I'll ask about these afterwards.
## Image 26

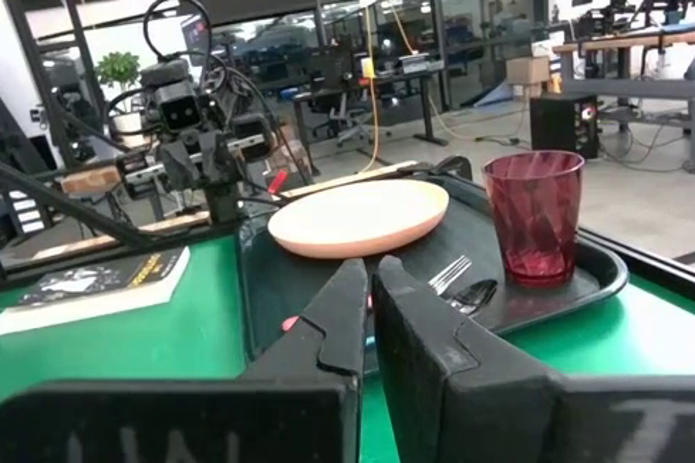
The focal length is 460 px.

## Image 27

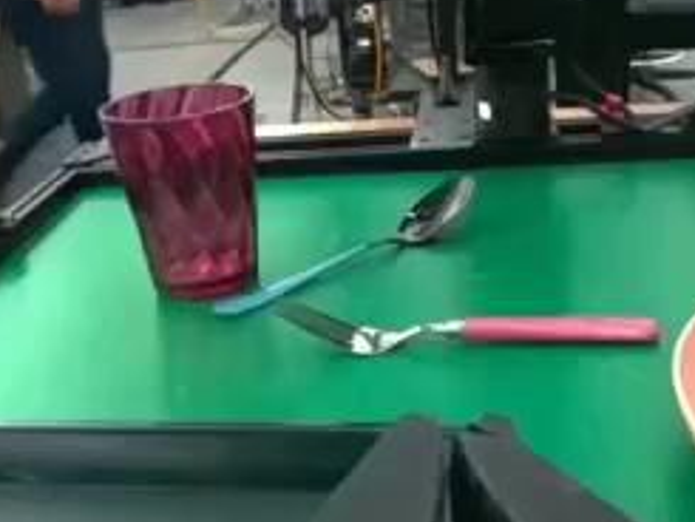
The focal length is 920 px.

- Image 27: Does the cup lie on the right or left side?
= left
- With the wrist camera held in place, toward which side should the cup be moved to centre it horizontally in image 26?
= left
